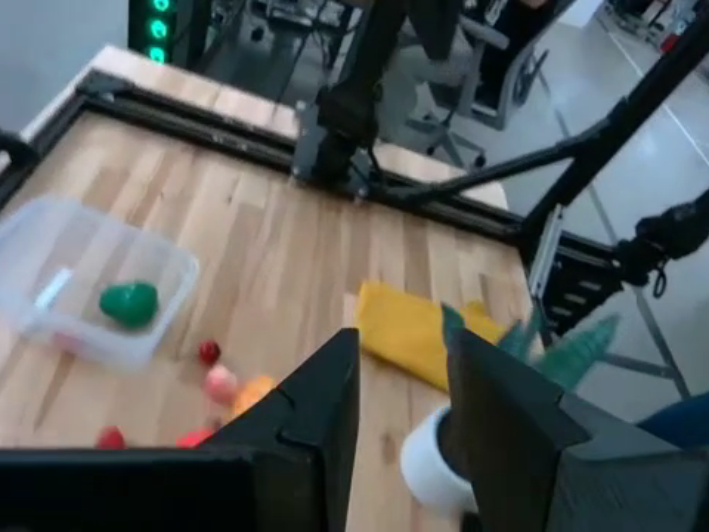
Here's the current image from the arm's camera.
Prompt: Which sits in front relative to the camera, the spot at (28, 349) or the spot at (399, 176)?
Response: The spot at (28, 349).

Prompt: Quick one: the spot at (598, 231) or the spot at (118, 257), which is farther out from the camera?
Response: The spot at (598, 231).

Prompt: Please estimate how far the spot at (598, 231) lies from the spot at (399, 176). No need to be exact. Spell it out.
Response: Two hundred thirty-seven centimetres.

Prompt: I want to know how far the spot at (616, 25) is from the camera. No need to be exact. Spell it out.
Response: Five hundred forty-one centimetres.

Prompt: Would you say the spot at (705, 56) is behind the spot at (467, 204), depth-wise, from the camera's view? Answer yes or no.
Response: No.

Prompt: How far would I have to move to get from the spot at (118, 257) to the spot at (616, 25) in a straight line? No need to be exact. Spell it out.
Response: Six hundred forty-eight centimetres.

